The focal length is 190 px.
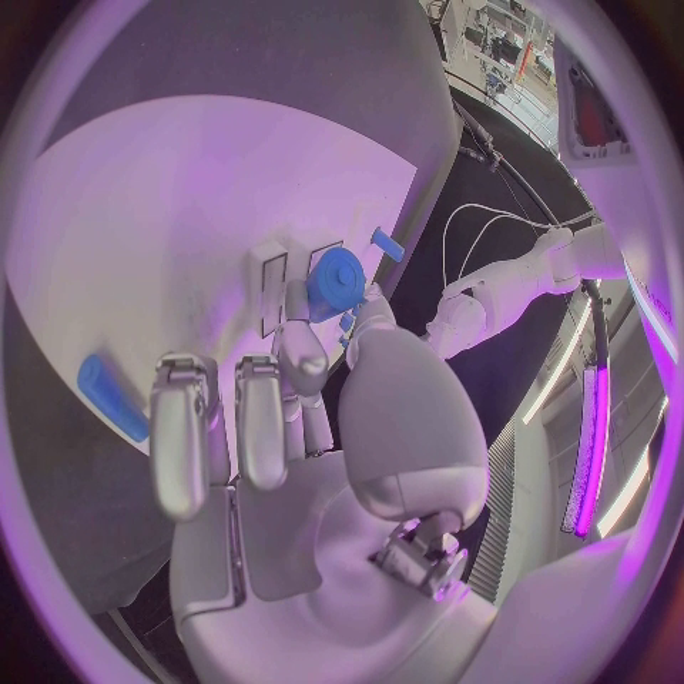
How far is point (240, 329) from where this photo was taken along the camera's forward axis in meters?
0.126

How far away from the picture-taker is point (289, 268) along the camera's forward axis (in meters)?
0.122

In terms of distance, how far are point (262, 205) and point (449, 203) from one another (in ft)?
2.352

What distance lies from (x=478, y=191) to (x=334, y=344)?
0.651 metres

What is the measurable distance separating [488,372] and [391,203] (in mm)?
1005

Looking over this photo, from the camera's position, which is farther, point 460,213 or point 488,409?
point 488,409

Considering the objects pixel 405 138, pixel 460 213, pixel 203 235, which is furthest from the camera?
pixel 460 213

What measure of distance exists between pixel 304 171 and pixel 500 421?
132.9cm

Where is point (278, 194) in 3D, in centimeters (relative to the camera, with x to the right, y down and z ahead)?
(-3.1, -6.5, 9.3)

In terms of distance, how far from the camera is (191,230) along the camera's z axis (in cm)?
6.4

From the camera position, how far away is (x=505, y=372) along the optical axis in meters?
0.782

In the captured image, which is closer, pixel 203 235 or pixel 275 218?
pixel 203 235

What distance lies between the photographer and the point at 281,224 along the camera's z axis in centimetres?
10.7

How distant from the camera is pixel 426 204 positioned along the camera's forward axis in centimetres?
44.1

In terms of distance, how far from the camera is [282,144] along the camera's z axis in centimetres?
7.6

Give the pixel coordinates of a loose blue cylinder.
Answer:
(113, 398)

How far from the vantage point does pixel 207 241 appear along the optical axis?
0.073 metres

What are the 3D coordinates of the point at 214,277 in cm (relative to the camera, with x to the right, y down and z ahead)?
(-6.3, -2.7, 8.7)
